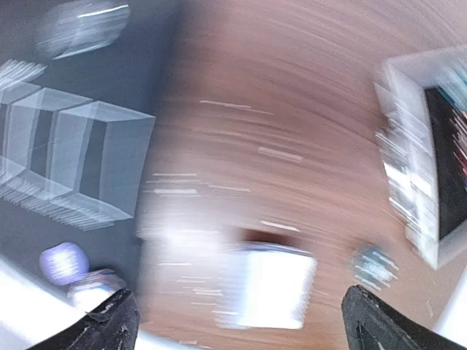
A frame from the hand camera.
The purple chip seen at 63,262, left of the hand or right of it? left
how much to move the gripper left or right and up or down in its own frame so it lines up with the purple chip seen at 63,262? left 0.198 m and down 0.094 m
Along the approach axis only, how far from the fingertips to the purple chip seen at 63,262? about 0.100 m
